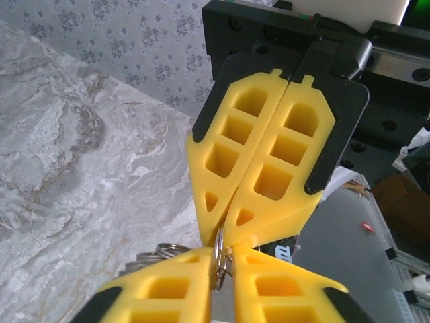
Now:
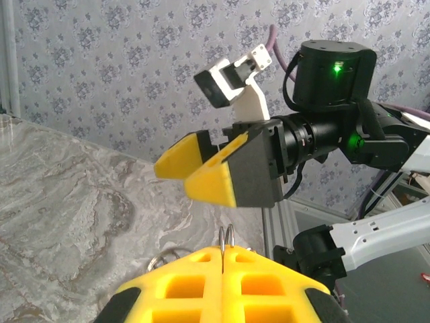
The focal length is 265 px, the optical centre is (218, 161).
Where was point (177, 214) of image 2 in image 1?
[151, 140]
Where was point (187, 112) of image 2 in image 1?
[172, 29]
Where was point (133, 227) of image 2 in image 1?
[103, 146]
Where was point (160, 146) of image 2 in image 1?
[137, 65]
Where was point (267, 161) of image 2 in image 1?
moved
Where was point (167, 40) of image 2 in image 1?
out of view
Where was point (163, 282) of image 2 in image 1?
on the gripper
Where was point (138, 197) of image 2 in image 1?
[109, 116]
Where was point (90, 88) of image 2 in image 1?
out of view
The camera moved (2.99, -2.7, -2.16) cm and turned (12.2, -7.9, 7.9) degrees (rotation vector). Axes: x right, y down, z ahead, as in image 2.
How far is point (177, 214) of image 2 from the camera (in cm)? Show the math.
Match in image 1: (151, 140)
Lens distortion: small
With the camera's turn undone = (151, 140) rotated by (-12.2, 7.9, -7.9) degrees = (190, 203)
Parallax in x = 190 - 177 = 13 px
Pixels from centre = 190 - 218 = -28 px
Depth = (focal length * move right - pixels from centre * move ahead) / parallax = (265 * 2.99 - (-28) * (-2.16)) / 13 = (792.35 - 60.48) / 13 = 731.87 / 13 = 56.3 cm
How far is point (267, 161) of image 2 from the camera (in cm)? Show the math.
Match in image 1: it moved, so can't triangulate
Depth ~ 20.0 cm
